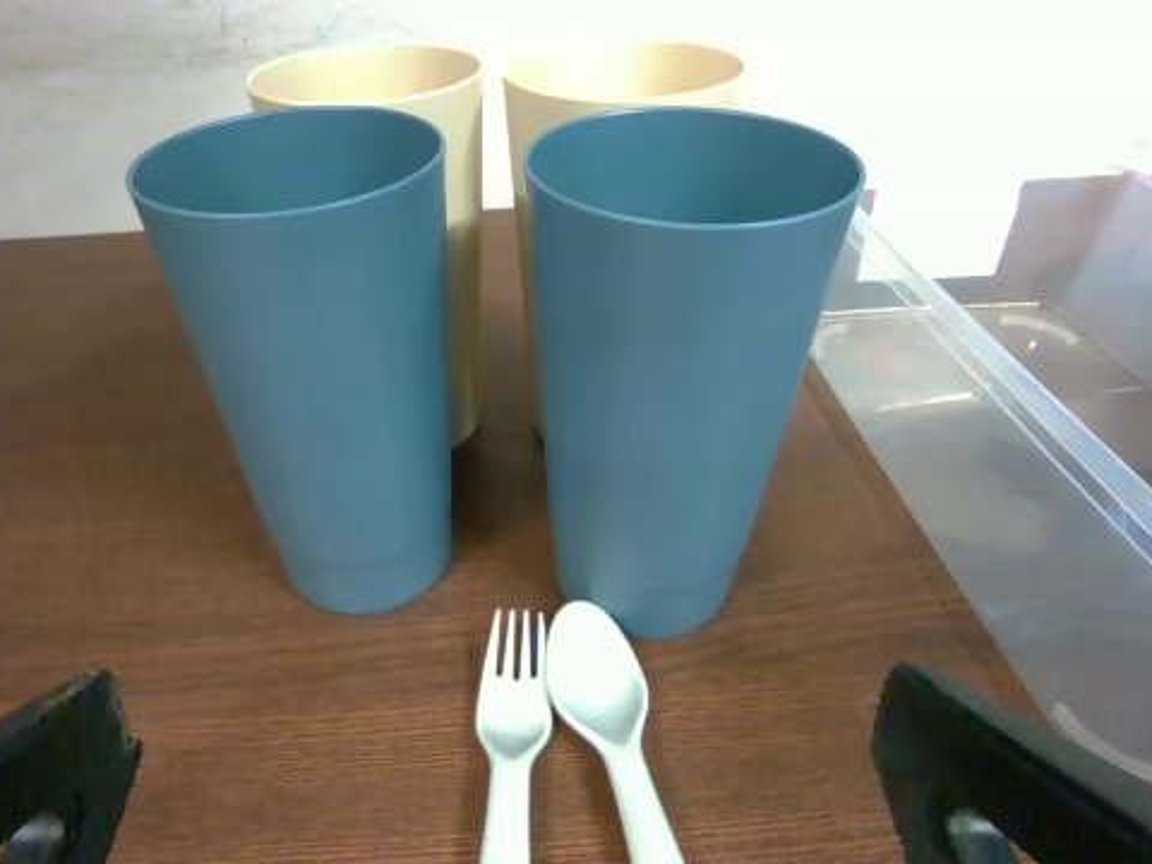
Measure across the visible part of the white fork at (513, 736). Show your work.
True size ≈ 2.3 cm
Edges: (478, 736), (548, 736)
Size in pixels = 548 − 478 = 70 px
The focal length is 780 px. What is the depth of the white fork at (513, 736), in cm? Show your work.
Distance = focal length × true size / size in pixels = 780 × 2.3 / 70 = 25.6 cm
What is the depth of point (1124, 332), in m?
0.401
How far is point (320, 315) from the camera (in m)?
0.213
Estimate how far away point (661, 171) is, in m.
0.253
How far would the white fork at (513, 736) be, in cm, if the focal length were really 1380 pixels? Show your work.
Distance = focal length × true size / size in pixels = 1380 × 2.3 / 70 = 45.3 cm
